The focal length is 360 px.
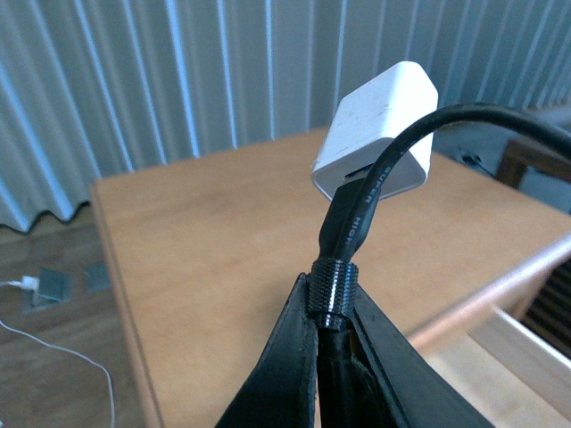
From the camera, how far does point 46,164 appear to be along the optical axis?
118.8 cm

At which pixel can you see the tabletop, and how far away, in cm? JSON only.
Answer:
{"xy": [205, 251], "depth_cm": 37.9}

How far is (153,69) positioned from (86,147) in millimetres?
354

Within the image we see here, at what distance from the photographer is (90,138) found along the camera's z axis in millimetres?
1239

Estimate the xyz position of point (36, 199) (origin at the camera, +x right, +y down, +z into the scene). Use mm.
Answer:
(-899, -71, 1272)

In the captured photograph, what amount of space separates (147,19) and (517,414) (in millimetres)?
1298

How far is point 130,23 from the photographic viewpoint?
3.582ft

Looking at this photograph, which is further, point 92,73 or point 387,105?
point 92,73

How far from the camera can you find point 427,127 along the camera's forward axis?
3.38 inches

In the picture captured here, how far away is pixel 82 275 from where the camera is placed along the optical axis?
1.103 m

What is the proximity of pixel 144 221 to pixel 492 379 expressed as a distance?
459 mm

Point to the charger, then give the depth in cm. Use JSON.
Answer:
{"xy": [376, 131], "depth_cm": 12.4}

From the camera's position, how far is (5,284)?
1066 millimetres

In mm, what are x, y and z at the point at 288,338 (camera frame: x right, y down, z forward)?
(1, 24, 71)

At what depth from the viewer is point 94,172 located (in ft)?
4.229

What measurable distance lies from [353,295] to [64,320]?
1099 millimetres

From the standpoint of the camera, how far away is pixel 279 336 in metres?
0.071

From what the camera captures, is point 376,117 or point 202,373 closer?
point 376,117

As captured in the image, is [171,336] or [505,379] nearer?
[171,336]
